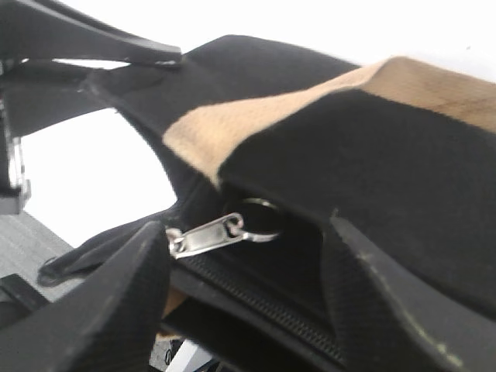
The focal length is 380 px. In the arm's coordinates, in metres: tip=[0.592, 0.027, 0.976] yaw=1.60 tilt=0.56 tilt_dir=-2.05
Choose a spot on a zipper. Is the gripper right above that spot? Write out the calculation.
Zipper: at (264, 299)
Where the gripper would land: (271, 233)
Gap right in the picture ~ 0.002 m
Gap up in the picture ~ -0.021 m
Picture right, in the arm's axes = (cos(yaw), sin(yaw)) = (cos(1.60), sin(1.60)) = (-0.029, 1.000)
Picture up, in the arm's axes = (-sin(yaw), cos(yaw)) = (-1.000, -0.029)
Move = gap right * picture right + gap up * picture up = 0.002 * (-0.029, 1.000) + (-0.021) * (-1.000, -0.029) = (0.021, 0.003) m
Goal = tip + move = (0.592, 0.027) + (0.021, 0.003) = (0.613, 0.030) m
Length of the move = sqrt(0.021**2 + 0.003**2) = 0.021 m
Lined up (within 0.02 m)? 0.021 >= 0.02, so no
